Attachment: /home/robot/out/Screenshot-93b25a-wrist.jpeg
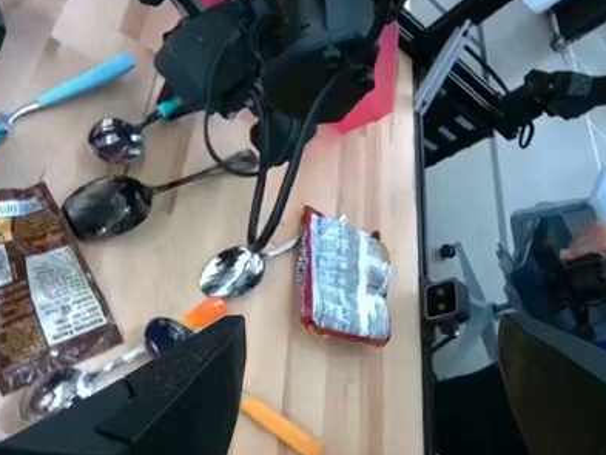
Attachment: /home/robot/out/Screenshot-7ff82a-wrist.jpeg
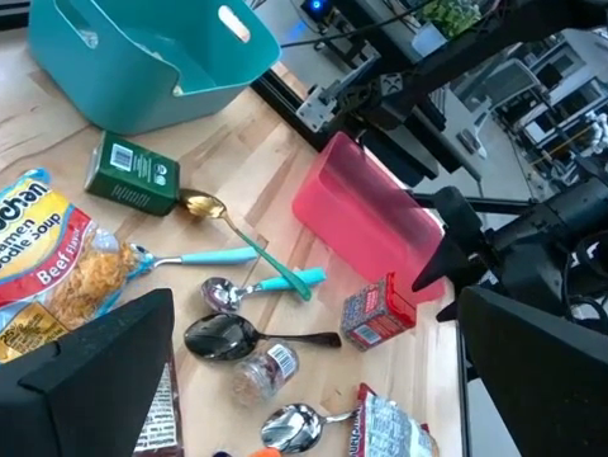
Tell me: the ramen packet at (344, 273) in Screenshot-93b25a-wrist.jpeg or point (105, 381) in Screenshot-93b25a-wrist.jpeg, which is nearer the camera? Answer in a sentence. The closer one is point (105, 381) in Screenshot-93b25a-wrist.jpeg.
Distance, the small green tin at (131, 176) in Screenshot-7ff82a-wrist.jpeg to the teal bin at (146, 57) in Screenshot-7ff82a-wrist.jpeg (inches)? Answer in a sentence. It's about 4.2 inches.
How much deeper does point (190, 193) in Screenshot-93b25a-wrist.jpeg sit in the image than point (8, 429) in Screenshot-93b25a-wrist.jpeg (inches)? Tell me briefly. 5.7 inches, approximately.
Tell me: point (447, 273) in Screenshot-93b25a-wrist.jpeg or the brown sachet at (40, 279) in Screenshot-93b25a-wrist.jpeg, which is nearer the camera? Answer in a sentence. The brown sachet at (40, 279) in Screenshot-93b25a-wrist.jpeg is closer.
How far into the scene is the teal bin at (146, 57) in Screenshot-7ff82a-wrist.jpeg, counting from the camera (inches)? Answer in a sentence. It's roughly 13.6 inches from the lens.
